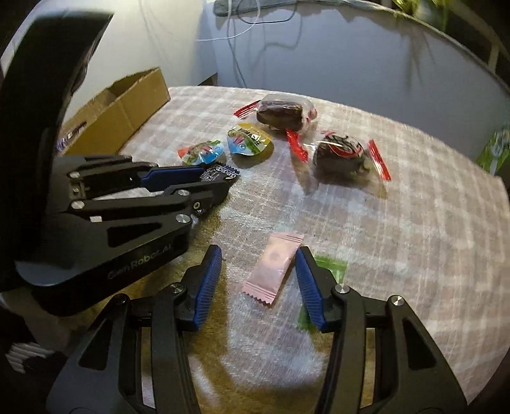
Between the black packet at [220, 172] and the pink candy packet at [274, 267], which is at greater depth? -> The black packet sits farther back.
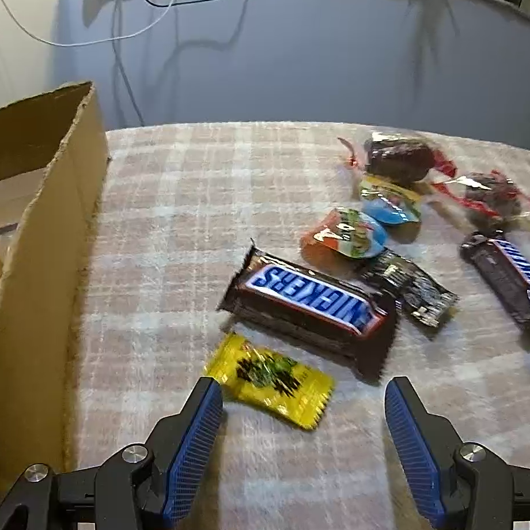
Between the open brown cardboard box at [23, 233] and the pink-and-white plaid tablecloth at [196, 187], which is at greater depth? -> The pink-and-white plaid tablecloth sits farther back.
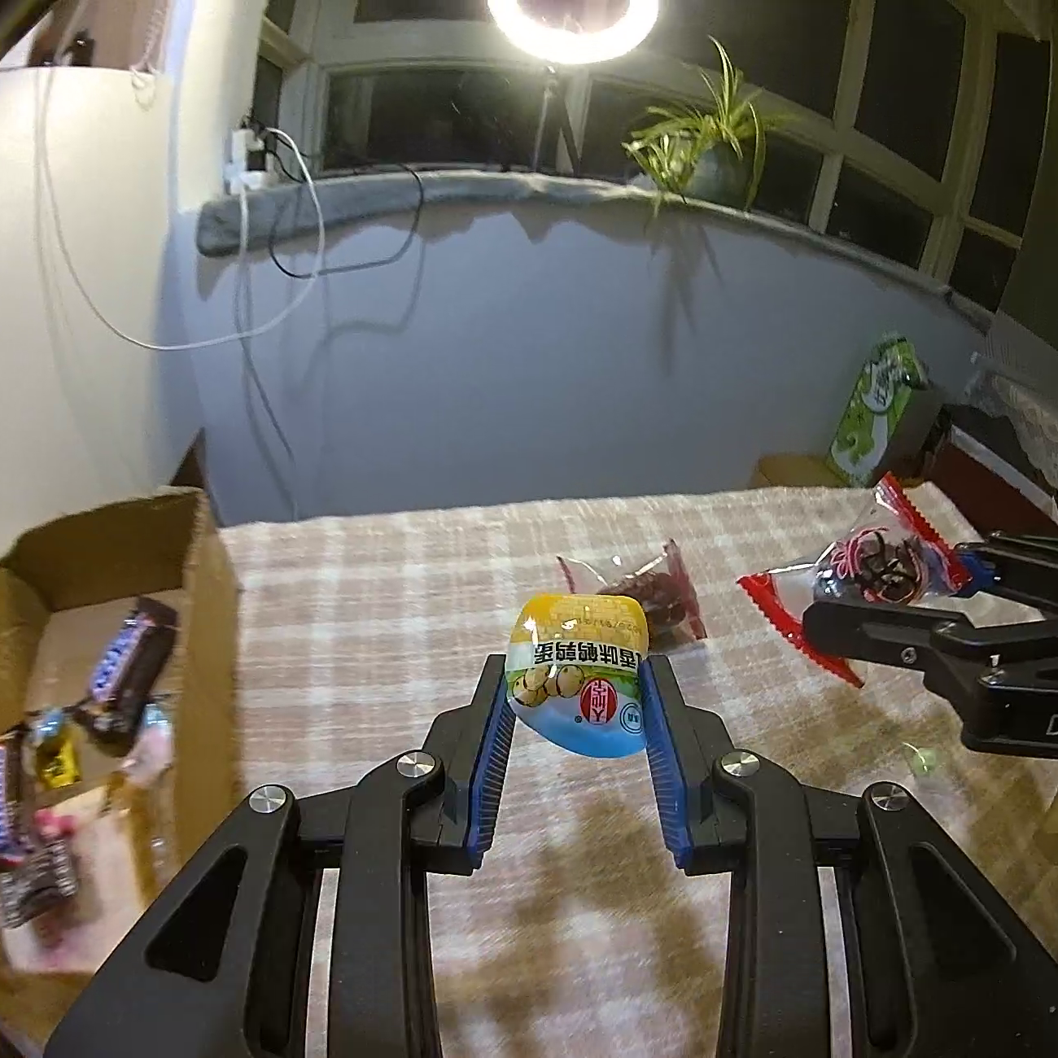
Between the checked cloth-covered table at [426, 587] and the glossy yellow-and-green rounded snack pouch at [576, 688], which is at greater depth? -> The checked cloth-covered table sits farther back.
